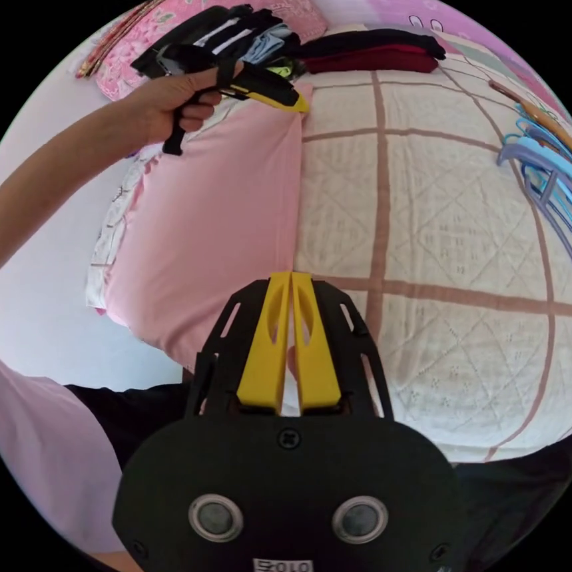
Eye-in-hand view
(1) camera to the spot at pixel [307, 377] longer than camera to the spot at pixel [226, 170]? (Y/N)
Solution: N
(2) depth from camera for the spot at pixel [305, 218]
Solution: About 7.1 in
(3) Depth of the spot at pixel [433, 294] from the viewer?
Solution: About 4.3 in
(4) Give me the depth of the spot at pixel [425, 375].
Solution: About 3.7 in
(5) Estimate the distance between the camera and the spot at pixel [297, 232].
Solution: About 7.1 in
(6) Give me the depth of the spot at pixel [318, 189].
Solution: About 7.1 in
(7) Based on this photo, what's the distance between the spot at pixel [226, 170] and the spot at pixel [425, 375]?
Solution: About 13.3 in
